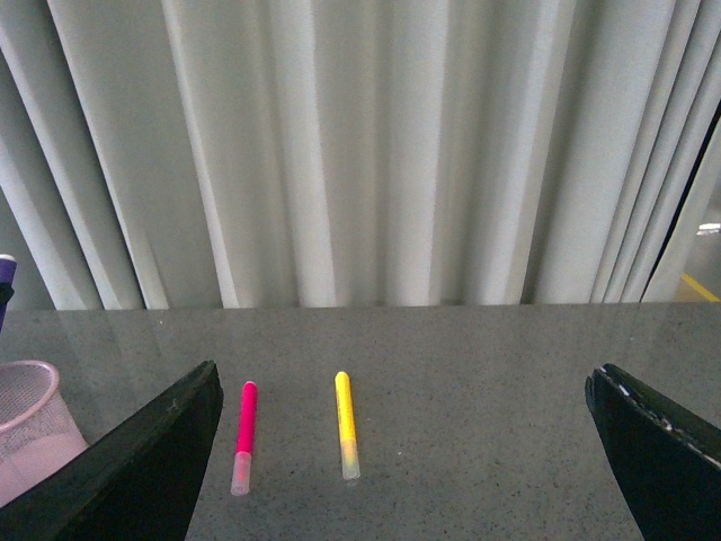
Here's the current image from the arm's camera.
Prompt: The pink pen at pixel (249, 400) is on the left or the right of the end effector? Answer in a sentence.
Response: The pink pen at pixel (249, 400) lies to the gripper's left.

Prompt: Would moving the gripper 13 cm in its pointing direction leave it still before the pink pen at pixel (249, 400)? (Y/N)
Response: Y.

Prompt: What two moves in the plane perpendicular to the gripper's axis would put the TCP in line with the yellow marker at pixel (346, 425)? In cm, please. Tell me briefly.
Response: The gripper should go 2.4 cm left and 28.6 cm down.

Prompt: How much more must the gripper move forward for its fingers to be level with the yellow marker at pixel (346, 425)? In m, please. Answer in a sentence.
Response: The yellow marker at pixel (346, 425) lies ahead of the gripper tips, along the gripper axis, by 0.238 m.

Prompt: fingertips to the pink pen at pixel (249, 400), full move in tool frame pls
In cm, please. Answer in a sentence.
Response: It's 12.9 cm left, 28.6 cm down and 27.2 cm forward in the gripper's frame.

